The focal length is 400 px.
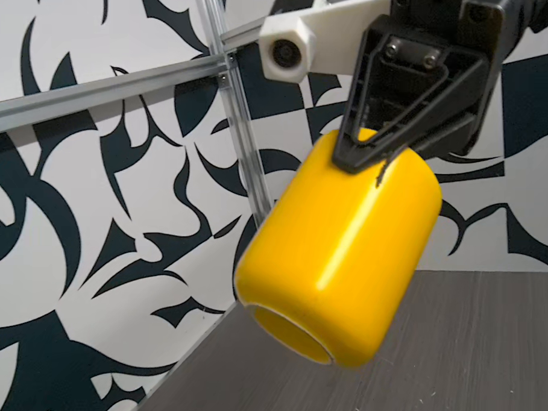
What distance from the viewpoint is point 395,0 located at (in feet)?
0.745

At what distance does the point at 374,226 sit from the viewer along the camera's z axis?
195 mm

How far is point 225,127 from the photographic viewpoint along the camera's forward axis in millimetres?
903

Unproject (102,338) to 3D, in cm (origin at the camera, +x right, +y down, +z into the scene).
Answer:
(-26.3, 19.1, 58.8)

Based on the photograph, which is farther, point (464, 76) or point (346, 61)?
point (346, 61)

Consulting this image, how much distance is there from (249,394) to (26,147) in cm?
43.4

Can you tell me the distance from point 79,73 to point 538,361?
2.330ft

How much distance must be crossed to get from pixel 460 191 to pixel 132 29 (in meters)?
0.626

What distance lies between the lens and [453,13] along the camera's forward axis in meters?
0.210

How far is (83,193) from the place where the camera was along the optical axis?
59.0 cm

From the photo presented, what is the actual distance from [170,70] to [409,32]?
1.911 feet

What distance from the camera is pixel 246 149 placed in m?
0.916

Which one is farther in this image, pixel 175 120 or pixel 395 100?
pixel 175 120

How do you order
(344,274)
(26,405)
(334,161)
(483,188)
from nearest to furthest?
(344,274) < (334,161) < (26,405) < (483,188)

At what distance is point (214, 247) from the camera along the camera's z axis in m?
0.834

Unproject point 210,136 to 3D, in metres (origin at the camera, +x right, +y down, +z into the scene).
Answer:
(-0.134, -0.132, 0.854)

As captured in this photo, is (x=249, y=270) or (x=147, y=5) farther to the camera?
(x=147, y=5)

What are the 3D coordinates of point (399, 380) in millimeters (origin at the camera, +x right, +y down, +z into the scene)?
(161, 214, 512)

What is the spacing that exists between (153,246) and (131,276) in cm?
6.9

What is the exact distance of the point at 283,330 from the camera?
209 millimetres

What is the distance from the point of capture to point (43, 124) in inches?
21.56

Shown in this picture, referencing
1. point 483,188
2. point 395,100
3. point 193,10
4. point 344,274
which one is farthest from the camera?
point 193,10

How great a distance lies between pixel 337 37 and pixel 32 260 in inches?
18.43
